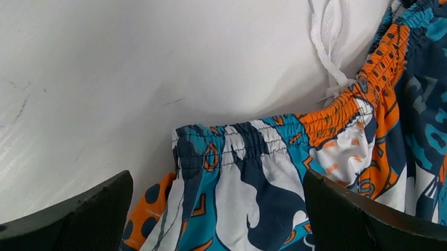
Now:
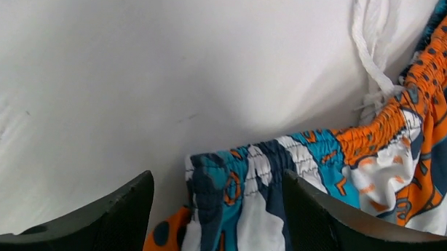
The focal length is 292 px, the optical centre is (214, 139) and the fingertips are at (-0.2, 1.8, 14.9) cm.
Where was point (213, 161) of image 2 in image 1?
[194, 130]
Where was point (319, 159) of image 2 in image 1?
[287, 140]
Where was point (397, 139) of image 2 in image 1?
[353, 123]
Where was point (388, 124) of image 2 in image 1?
[343, 108]
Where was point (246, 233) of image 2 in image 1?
[223, 196]
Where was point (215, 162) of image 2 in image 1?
[196, 131]
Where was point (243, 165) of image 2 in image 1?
[220, 140]
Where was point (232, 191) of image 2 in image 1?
[211, 159]
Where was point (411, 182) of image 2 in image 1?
[371, 164]
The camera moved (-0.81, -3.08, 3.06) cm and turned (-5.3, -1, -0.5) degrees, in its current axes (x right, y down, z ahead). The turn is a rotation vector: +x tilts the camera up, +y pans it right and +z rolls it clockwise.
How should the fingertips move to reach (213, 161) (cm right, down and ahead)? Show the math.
Same point in image 1: (194, 130)
Lens distortion: small
Corrected for the turn = (194, 130) rotated by (5.3, 1, 0.5) degrees = (199, 103)
Parallax in y = 103 - 161 = -58 px
Pixels from centre = 103 - 139 = -36 px
Depth = (focal length * move down - pixels from centre * move ahead) / parallax = (292 * (-3.08) - (-36) * 3.06) / (-58) = (-899.36 - (-110.16)) / (-58) = -789.2 / (-58) = 13.6 cm
Right of the camera = (x - centre x) * depth / focal length = (213 - 214) * 13.6 / 292 = 0.0 cm
Down from the camera = (y - centre y) * depth / focal length = (161 - 139) * 13.6 / 292 = 1.0 cm
From the fingertips = (right, down, depth) - fingertips = (0.0, 1.0, 13.6) - (-0.2, 1.8, 14.9) = (0.2, -0.8, -1.3) cm
Would closing now pinch that exact spot? maybe
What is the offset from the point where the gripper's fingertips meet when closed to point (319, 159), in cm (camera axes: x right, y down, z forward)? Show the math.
Same point in image 1: (287, 140)
Lens distortion: small
Corrected for the turn = (287, 140) rotated by (5.3, 1, 0.5) degrees = (293, 114)
Parallax in y = 114 - 159 = -45 px
Pixels from centre = 114 - 139 = -25 px
Depth = (focal length * move down - pixels from centre * move ahead) / parallax = (292 * (-3.08) - (-25) * 3.06) / (-45) = (-899.36 - (-76.5)) / (-45) = -822.86 / (-45) = 18.3 cm
Right of the camera = (x - centre x) * depth / focal length = (319 - 214) * 18.3 / 292 = 6.6 cm
Down from the camera = (y - centre y) * depth / focal length = (159 - 139) * 18.3 / 292 = 1.3 cm
From the fingertips = (right, down, depth) - fingertips = (6.6, 1.3, 18.3) - (-0.2, 1.8, 14.9) = (6.8, -0.5, 3.4) cm
Would closing now pinch that exact spot? no
